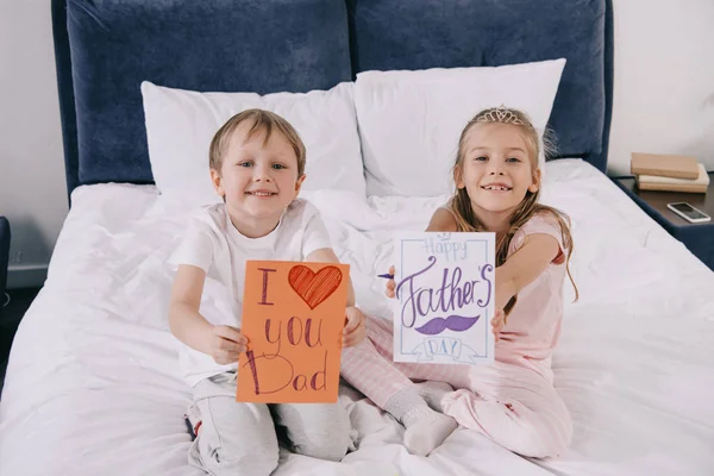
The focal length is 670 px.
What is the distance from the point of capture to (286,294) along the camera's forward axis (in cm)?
105

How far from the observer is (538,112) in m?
2.01

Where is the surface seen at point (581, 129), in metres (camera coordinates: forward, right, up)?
(2.21, 0.74, 0.36)

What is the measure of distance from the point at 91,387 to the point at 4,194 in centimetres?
129

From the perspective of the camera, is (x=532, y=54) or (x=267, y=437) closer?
(x=267, y=437)

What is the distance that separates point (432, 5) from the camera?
2.07 metres

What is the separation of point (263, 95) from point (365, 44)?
37 centimetres

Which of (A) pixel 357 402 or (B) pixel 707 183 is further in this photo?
(B) pixel 707 183

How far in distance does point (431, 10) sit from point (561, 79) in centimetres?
48

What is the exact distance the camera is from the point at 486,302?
3.69 feet

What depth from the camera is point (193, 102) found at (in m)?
1.88

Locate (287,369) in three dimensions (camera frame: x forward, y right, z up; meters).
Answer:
(1.06, -0.11, -0.21)

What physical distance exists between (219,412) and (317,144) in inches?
37.7

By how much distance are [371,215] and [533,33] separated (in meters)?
0.82

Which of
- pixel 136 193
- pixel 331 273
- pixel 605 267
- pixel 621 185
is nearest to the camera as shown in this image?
pixel 331 273

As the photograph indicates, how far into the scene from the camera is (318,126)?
6.26 ft

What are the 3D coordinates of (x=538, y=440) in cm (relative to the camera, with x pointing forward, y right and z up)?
(108, 29, -33)

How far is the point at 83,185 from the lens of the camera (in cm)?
204

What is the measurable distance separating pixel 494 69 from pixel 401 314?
114cm

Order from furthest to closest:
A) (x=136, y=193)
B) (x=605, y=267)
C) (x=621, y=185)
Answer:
(x=621, y=185) → (x=136, y=193) → (x=605, y=267)

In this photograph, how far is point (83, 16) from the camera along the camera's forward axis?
189cm

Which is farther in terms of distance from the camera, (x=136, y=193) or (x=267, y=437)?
(x=136, y=193)

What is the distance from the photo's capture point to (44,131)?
2.17 metres
